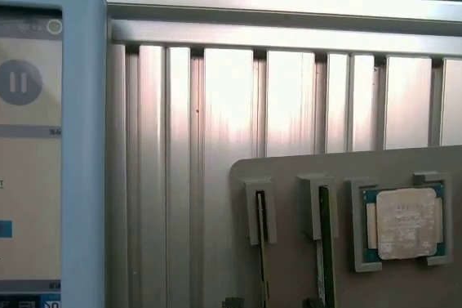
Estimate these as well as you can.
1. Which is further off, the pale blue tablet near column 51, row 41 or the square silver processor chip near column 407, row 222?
square silver processor chip
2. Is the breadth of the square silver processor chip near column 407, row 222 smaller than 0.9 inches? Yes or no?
No
